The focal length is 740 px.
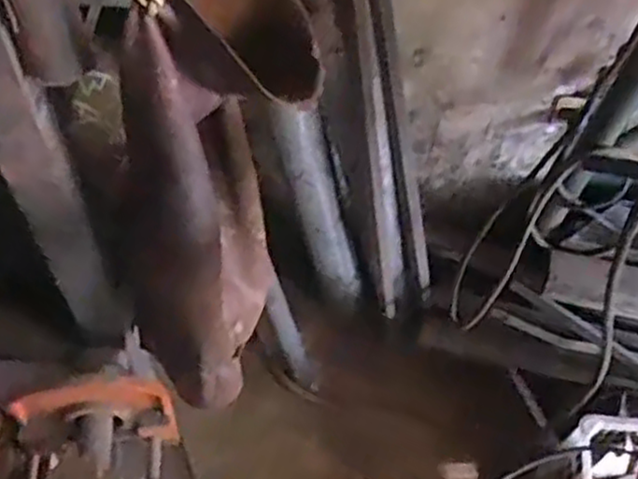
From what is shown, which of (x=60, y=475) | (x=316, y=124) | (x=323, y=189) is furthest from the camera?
(x=323, y=189)

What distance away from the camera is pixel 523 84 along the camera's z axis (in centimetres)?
115.7

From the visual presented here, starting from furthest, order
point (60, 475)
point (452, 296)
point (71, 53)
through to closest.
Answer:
point (452, 296) → point (60, 475) → point (71, 53)

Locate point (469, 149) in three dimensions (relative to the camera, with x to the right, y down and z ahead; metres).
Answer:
(0.256, -0.154, 1.262)

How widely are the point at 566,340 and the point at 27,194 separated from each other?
2.982 feet

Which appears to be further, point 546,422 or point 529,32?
point 546,422

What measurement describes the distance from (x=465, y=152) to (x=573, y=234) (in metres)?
0.225

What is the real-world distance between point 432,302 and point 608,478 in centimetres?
39.0

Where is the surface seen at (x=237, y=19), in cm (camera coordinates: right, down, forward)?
(-6.3, -17.0, 57.4)

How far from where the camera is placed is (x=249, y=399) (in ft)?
4.511

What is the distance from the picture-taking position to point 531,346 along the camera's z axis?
1.278 metres

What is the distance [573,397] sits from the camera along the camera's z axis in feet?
4.221

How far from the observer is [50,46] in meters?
0.537

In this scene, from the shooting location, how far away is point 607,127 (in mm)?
1210

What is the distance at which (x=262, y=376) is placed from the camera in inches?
53.68

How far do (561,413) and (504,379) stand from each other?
11.6 centimetres

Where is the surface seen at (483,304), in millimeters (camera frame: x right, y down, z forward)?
(280, 110, 1260)

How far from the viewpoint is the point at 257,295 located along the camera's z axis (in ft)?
3.102

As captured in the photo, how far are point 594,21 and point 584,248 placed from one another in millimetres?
395

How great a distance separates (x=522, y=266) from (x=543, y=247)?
0.047 meters

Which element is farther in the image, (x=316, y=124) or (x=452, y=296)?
(x=452, y=296)

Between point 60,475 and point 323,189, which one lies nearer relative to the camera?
point 60,475

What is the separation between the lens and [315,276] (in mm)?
1323
